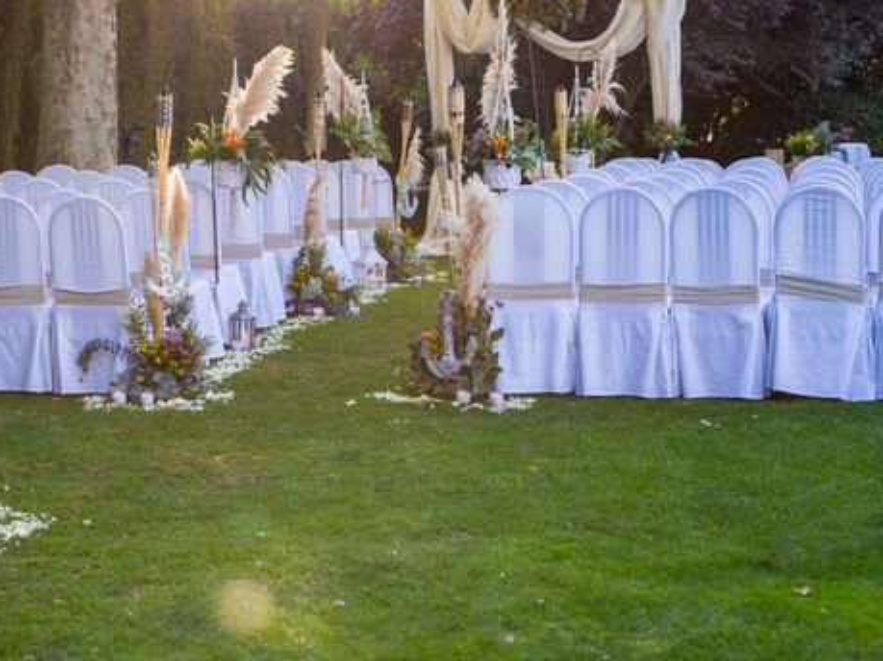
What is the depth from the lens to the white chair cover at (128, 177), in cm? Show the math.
Edge pixels: (105, 172), (146, 184)
Physical size parallel to the image plane ≈ 31.3 cm
Apparent size = √((146 − 105)² + (184 − 172)²) = 43 px
Focal length ≈ 1500 px
Depth = focal length × physical size / apparent size = 1500 × 31.3 / 43 = 1091.9 cm
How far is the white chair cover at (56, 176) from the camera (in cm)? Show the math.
Edge pixels: (39, 169), (73, 182)
Physical size parallel to the image plane ≈ 26.2 cm
Apparent size = √((73 − 39)² + (182 − 169)²) = 36 px
Depth = focal length × physical size / apparent size = 1500 × 26.2 / 36 = 1091.7 cm
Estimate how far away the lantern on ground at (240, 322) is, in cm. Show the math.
Edge pixels: (241, 300), (243, 350)
Physical size parallel to the image plane ≈ 30.7 cm
Apparent size = √((243 − 241)² + (350 − 300)²) = 50 px
Depth = focal length × physical size / apparent size = 1500 × 30.7 / 50 = 921.0 cm
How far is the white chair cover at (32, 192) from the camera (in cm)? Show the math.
Edge pixels: (15, 180), (53, 204)
Physical size parallel to the image plane ≈ 29.4 cm
Apparent size = √((53 − 15)² + (204 − 180)²) = 45 px
Depth = focal length × physical size / apparent size = 1500 × 29.4 / 45 = 980.0 cm
